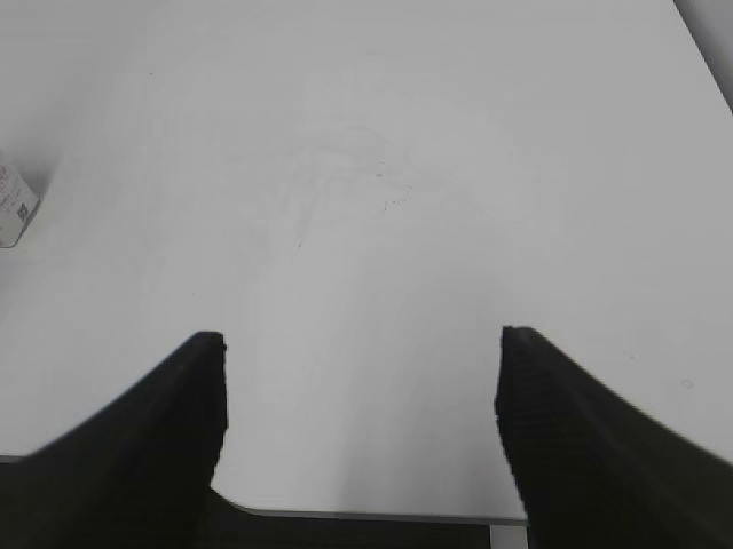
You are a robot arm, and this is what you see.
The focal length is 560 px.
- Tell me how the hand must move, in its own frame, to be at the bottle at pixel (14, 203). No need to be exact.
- Left 26 centimeters, down 7 centimeters, forward 32 centimeters.
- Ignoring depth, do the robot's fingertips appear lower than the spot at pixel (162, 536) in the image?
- No.
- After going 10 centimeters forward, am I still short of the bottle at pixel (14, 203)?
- Yes.
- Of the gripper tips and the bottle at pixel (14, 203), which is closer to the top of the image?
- The bottle at pixel (14, 203).
